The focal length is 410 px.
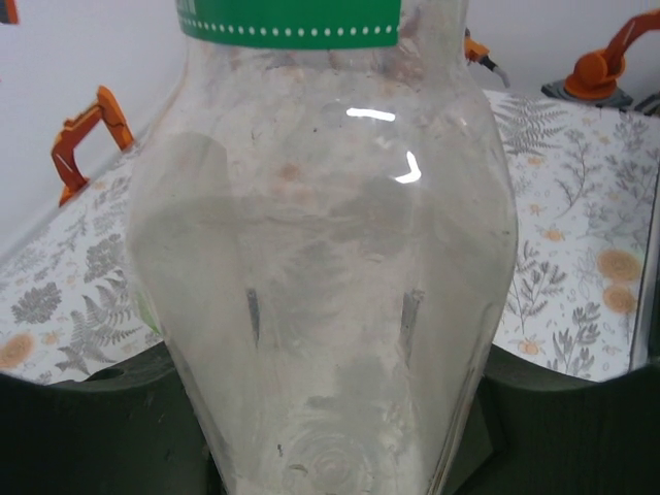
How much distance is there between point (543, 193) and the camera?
0.47 metres

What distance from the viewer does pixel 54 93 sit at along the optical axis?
562mm

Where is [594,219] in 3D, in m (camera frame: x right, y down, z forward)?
(0.298, -0.033, 0.445)

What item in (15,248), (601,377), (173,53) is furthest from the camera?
(173,53)

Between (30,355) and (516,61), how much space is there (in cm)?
77.1

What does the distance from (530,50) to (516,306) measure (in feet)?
1.40

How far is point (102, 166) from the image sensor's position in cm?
65.1

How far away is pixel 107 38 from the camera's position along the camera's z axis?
603 millimetres

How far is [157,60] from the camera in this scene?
2.255 ft

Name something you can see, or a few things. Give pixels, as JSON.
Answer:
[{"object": "clear bottle", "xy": [330, 258]}]

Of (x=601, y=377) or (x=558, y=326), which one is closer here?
(x=601, y=377)

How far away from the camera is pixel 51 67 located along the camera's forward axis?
21.65 inches

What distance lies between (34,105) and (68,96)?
0.05 meters

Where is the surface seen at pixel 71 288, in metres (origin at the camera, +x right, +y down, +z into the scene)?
(-0.315, 0.049, 0.495)

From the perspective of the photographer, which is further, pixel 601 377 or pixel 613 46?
pixel 613 46

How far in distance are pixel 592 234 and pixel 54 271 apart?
2.119 feet

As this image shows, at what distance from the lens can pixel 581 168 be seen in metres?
0.49

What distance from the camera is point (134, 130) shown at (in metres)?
0.69
